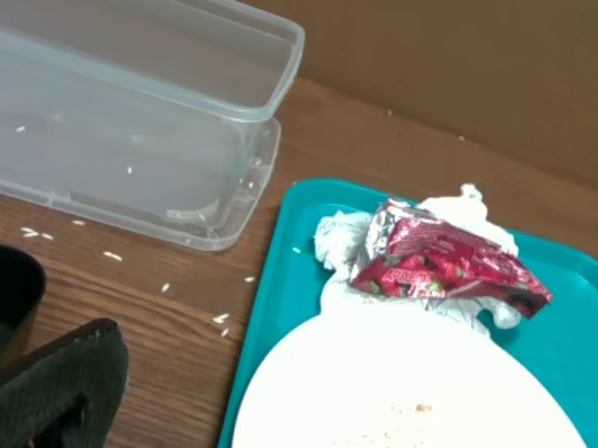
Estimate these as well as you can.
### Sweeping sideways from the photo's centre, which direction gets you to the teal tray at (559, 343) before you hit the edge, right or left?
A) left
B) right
B)

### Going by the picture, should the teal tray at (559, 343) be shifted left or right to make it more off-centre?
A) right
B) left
A)

